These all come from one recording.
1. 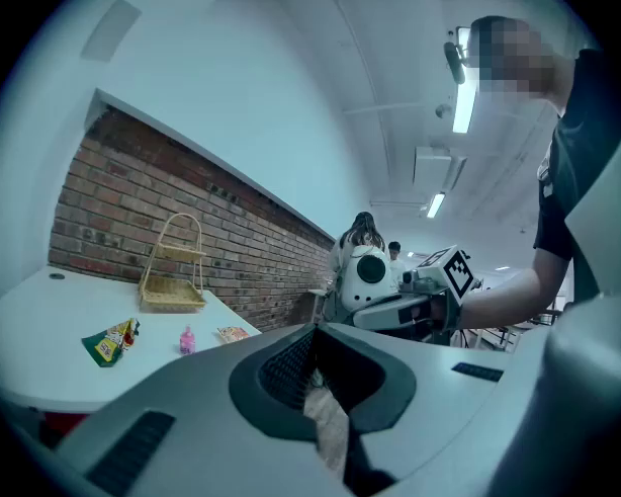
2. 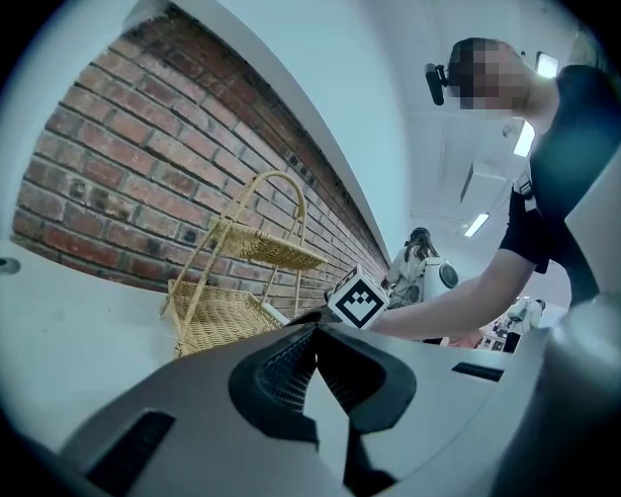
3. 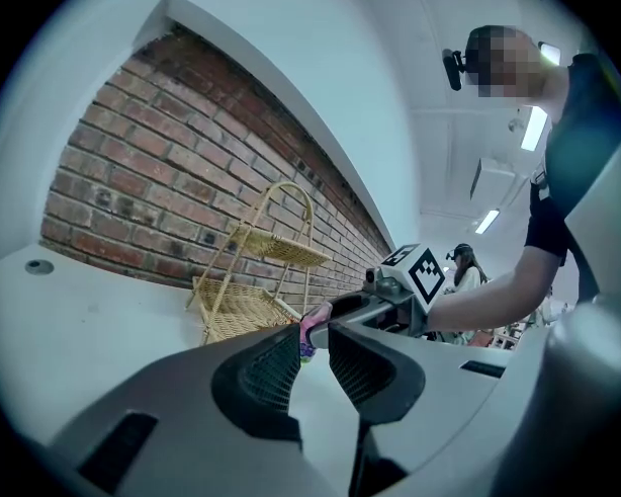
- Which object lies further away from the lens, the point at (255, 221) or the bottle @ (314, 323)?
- The point at (255, 221).
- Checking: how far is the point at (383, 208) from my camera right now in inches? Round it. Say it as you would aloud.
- Forty-two inches.
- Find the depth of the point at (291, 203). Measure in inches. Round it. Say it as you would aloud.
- Twenty-five inches.
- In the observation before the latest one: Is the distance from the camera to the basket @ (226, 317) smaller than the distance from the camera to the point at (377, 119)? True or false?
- True.
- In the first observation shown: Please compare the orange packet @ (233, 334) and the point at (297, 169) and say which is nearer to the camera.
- The orange packet @ (233, 334).
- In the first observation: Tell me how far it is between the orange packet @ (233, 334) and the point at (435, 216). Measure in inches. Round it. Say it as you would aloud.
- One hundred eighty-five inches.
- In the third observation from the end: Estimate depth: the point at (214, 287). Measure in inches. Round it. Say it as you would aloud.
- Thirty-three inches.
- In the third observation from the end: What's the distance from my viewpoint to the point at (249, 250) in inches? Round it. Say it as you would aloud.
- Forty-one inches.
